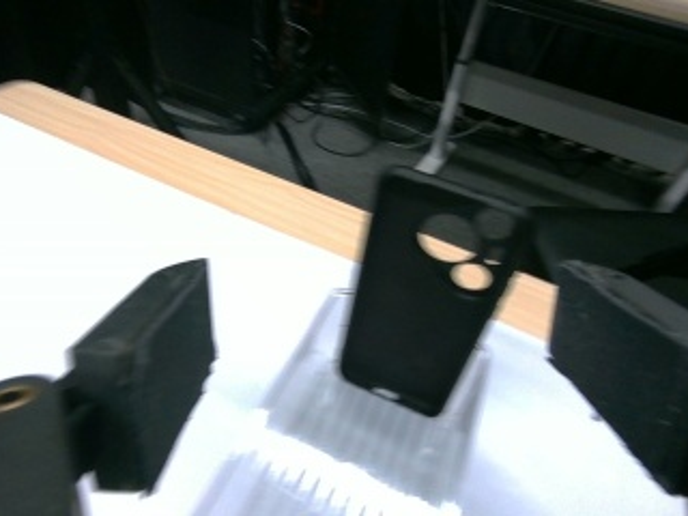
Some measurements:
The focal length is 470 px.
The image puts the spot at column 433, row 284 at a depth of 251 mm.
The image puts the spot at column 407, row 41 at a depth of 1861 mm.
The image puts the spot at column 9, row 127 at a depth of 495 mm.
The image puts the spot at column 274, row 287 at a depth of 381 mm.
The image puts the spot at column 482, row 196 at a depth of 217 mm.
